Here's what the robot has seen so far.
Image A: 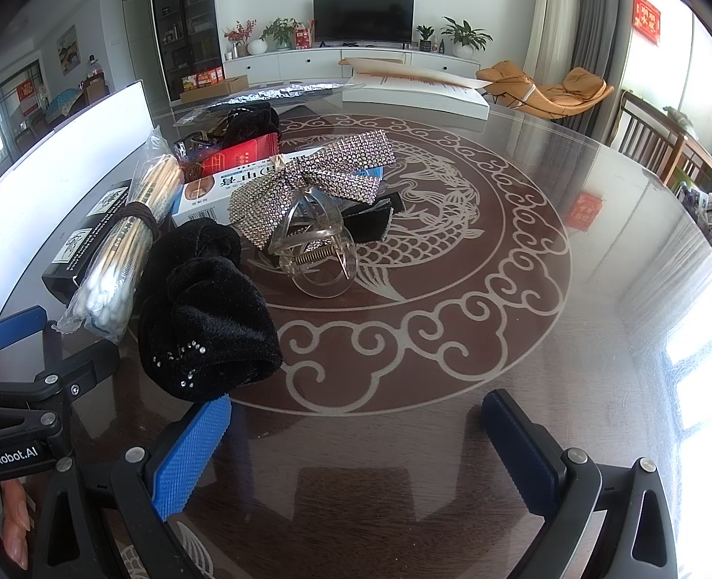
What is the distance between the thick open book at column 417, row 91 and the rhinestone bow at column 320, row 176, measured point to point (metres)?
0.326 meters.
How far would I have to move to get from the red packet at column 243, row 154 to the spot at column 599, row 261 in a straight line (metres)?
0.284 meters.
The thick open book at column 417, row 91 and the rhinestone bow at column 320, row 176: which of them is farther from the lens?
The thick open book.
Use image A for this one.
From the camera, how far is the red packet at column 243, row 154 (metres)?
0.201 meters.
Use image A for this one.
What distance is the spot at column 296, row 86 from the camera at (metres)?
0.271 meters.
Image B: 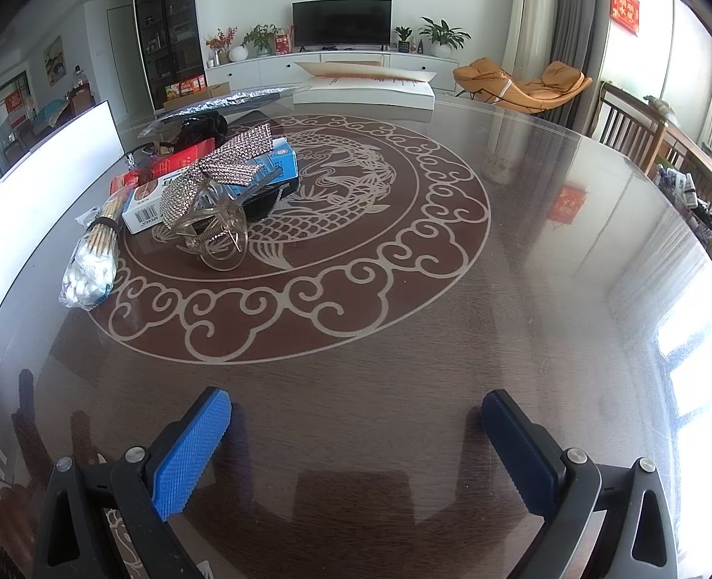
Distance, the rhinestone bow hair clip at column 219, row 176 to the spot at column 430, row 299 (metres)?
0.127 meters.
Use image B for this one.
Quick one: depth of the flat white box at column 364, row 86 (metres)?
0.360 meters.
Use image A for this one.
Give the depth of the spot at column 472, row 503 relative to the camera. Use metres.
0.085 meters.
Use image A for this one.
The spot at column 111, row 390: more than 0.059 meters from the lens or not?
Yes.
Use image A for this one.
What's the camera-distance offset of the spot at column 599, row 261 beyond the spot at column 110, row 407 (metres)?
0.068 meters.
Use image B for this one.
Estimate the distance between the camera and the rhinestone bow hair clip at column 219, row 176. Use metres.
0.137 meters.
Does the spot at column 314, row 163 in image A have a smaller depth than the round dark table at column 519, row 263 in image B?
Yes.
